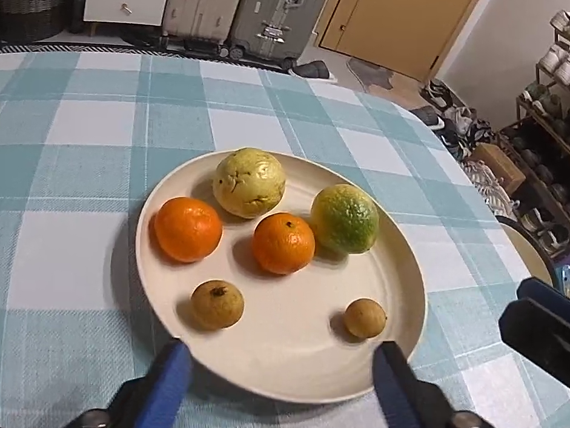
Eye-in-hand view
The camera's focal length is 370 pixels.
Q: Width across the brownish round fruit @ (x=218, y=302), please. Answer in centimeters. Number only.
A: 2.8
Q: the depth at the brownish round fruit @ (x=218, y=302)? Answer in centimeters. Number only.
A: 19.1
